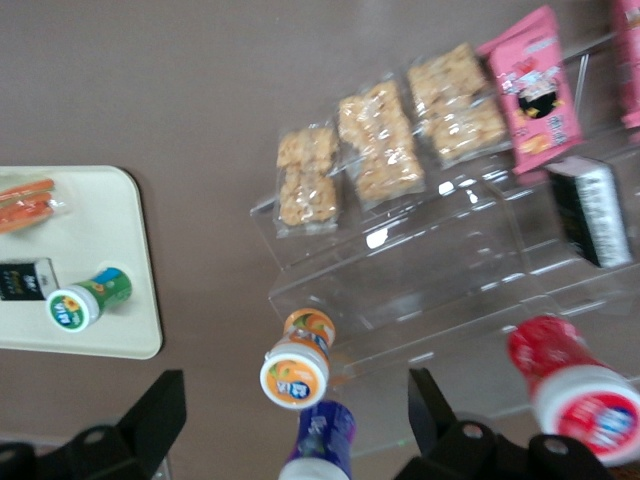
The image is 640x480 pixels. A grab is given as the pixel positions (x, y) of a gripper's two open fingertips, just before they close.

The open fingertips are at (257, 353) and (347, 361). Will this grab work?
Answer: Yes

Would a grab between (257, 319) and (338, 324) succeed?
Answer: No

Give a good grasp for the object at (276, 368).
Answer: [[259, 345], [341, 378]]

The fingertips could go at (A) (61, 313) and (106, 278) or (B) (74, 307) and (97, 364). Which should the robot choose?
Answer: A

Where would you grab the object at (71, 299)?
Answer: [[68, 274], [104, 325]]

